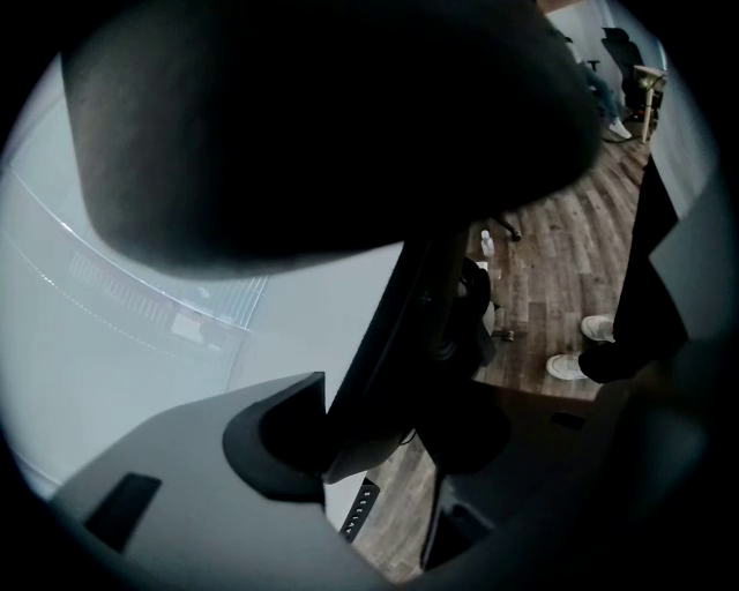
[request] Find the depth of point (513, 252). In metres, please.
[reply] 0.908
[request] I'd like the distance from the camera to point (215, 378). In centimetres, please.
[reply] 47.9
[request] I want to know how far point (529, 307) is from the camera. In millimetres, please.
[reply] 745
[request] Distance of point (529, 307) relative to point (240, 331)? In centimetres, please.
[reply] 137.2
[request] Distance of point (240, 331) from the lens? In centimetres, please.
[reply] 56.6
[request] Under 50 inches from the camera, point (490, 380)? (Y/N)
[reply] Y
